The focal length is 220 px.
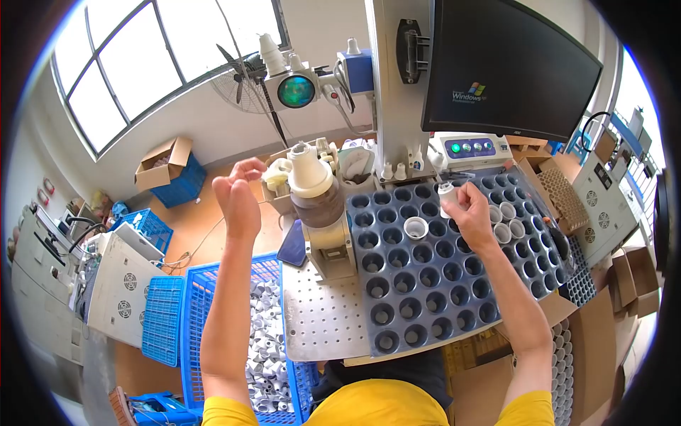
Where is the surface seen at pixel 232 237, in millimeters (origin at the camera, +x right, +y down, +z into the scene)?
(-132, 18, 246)

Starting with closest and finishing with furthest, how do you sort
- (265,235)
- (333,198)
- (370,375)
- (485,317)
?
1. (333,198)
2. (485,317)
3. (370,375)
4. (265,235)

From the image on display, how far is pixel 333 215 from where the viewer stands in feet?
1.082

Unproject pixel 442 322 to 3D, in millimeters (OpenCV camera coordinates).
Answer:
(196, 190, 353)

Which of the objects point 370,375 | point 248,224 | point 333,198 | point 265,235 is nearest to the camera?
point 248,224

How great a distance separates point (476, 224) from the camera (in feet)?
0.992

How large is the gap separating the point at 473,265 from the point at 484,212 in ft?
0.520

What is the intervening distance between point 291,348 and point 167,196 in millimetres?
2264

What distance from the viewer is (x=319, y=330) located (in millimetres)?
421

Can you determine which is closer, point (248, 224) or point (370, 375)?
point (248, 224)

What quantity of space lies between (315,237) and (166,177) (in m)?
2.041

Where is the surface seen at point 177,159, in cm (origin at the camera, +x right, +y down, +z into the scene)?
(-155.6, -60.9, 160.1)

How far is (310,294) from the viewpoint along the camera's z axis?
475mm

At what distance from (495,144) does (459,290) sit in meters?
0.581

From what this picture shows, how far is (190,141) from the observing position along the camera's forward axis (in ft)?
5.910

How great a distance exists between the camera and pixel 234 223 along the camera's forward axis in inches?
9.47

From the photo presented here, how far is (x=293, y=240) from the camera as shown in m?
0.537

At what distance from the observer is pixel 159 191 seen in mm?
1713

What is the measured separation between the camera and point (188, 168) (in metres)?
1.927

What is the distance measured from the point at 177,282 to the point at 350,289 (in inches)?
48.02

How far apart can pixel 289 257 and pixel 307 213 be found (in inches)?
9.16
